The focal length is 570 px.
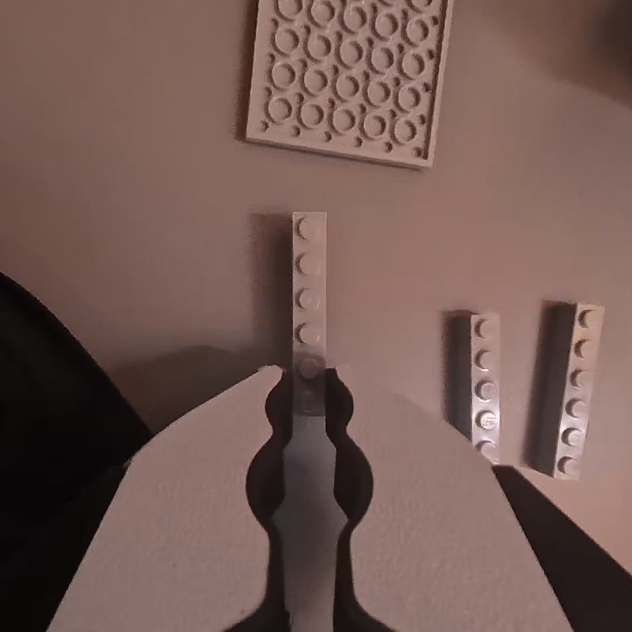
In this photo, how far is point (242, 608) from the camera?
0.066m

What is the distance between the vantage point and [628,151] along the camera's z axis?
17.1 cm

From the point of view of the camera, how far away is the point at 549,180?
0.167 metres

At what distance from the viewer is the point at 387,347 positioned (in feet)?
0.520

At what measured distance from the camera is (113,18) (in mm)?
152

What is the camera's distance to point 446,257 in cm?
16.2

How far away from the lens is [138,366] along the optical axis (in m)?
0.148

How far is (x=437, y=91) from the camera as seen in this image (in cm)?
16.0

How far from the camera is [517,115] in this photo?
0.167m
